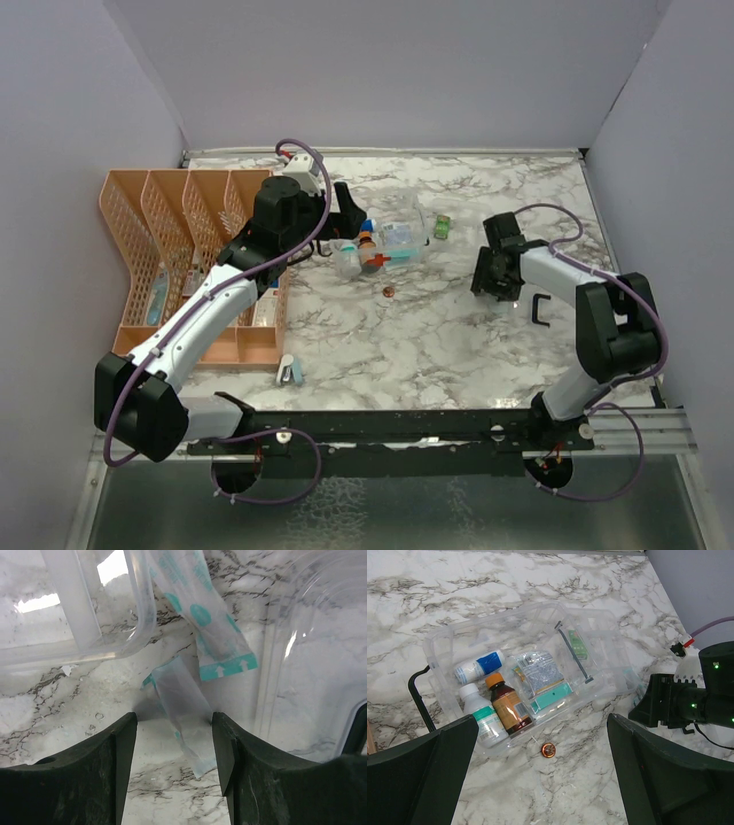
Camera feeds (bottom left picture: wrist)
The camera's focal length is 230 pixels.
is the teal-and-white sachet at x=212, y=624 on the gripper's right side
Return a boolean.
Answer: true
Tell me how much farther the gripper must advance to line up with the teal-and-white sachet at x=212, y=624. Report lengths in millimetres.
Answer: That'd be 13 mm.
